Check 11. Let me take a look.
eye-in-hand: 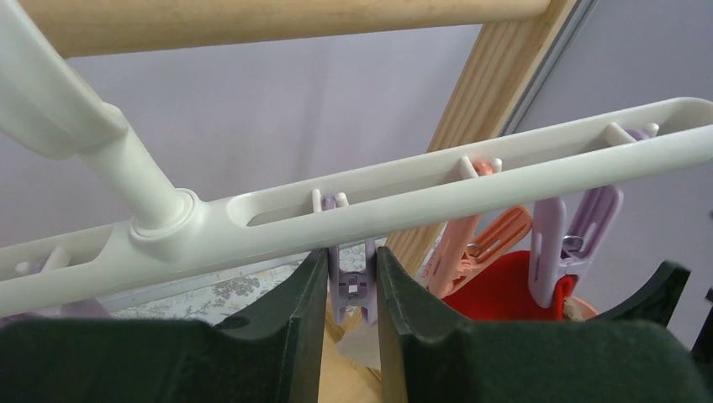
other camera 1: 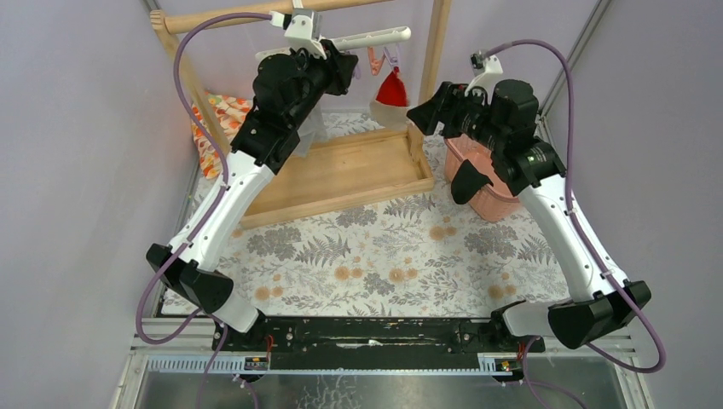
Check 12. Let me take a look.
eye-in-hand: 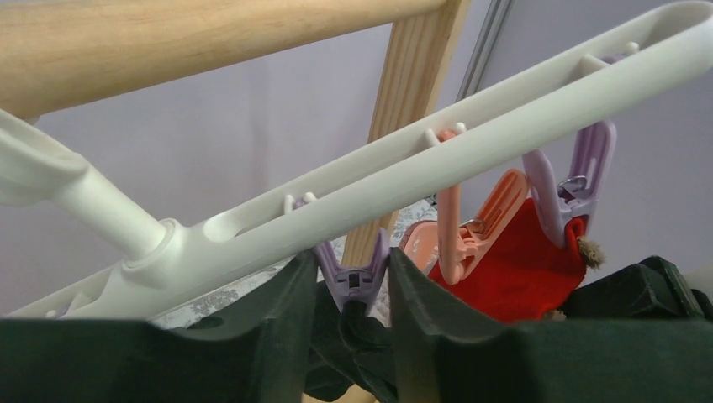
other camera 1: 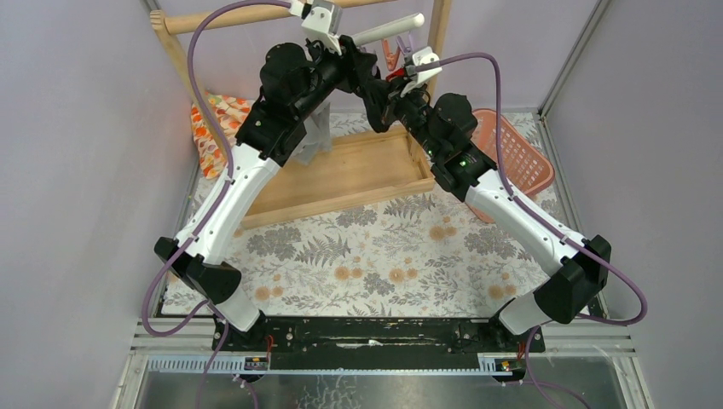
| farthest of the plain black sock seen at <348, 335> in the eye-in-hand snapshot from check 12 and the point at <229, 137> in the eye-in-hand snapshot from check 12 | the point at <229, 137> in the eye-in-hand snapshot from check 12 |
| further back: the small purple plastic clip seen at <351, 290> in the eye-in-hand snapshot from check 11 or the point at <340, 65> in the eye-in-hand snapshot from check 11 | the point at <340, 65> in the eye-in-hand snapshot from check 11 |
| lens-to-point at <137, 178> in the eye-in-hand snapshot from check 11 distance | 11cm |
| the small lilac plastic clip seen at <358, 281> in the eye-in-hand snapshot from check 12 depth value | 15cm |
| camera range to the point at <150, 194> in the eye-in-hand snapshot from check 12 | 49cm |
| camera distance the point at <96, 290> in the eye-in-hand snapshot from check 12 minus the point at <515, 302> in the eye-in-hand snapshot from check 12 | -3cm |
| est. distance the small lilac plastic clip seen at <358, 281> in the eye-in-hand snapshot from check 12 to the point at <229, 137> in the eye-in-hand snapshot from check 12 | 43cm |
